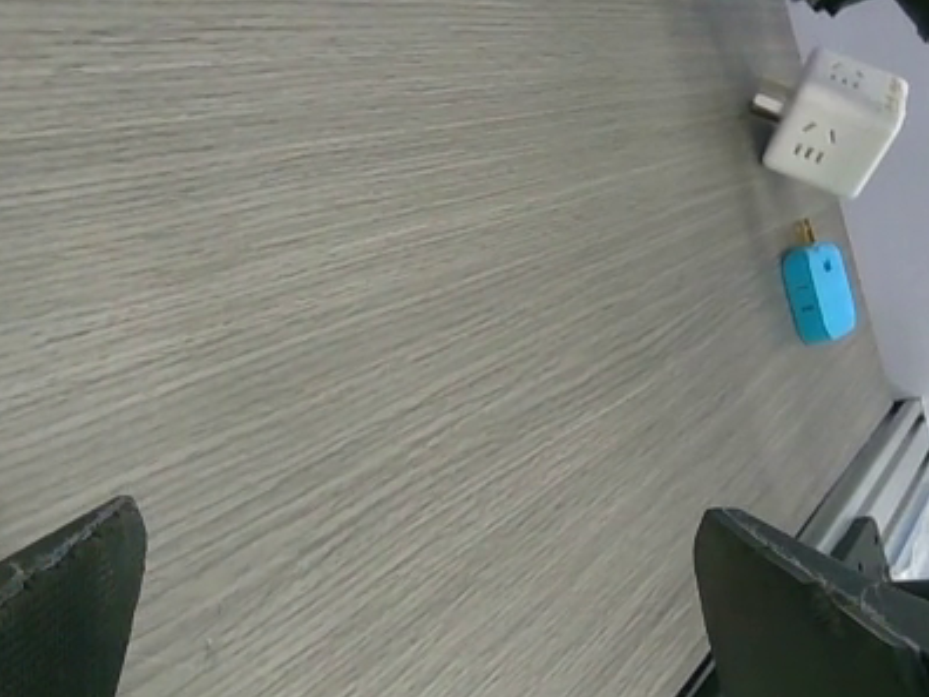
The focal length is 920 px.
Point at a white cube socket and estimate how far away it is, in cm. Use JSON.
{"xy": [841, 116], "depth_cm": 49.6}
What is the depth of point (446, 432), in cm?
28.1
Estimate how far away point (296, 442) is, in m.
0.236
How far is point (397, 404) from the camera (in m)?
0.267
